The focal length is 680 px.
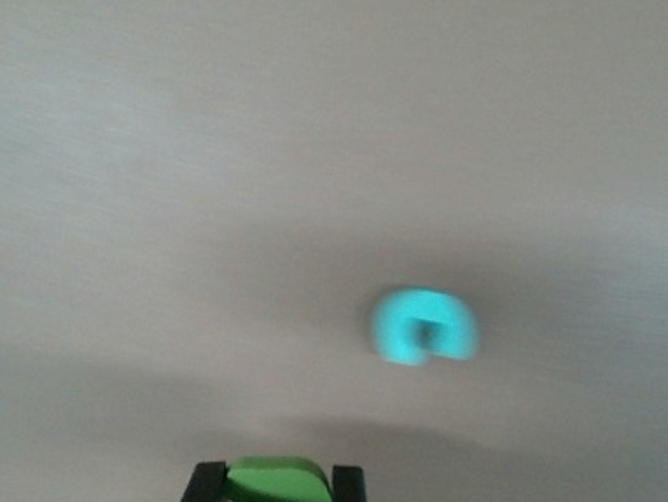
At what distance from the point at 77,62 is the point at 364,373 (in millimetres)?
125

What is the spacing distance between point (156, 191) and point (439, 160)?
8.4 centimetres

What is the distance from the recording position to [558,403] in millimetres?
206

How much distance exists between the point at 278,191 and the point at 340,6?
0.185ft

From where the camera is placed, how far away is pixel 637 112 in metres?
0.20

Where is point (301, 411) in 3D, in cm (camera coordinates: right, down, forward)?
(-1.0, 4.9, 20.5)

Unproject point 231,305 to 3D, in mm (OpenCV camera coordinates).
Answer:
(-31, 16, 202)

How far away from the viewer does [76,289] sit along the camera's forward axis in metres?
0.20

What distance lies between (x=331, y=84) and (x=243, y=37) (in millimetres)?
29

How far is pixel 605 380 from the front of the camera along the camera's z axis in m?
0.21

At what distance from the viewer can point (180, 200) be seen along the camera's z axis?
0.20 metres

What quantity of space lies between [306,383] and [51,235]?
0.09m

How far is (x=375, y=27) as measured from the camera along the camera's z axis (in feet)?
0.65

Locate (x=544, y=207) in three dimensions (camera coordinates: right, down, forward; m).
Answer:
(0.062, -0.013, 0.202)

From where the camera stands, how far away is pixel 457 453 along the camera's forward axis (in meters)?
0.21

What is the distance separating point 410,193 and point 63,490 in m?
0.14

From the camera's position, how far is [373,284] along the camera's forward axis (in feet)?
0.67

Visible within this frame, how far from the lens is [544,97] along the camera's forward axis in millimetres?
200
